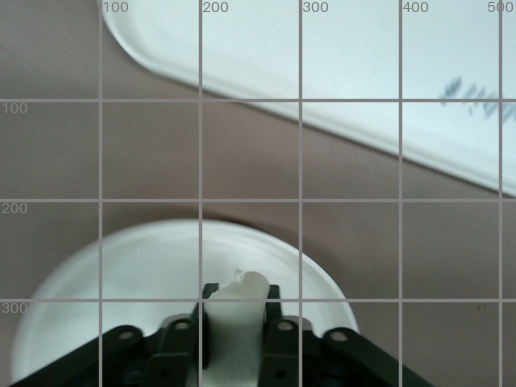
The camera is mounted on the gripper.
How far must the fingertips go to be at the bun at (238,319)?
about 4.6 cm

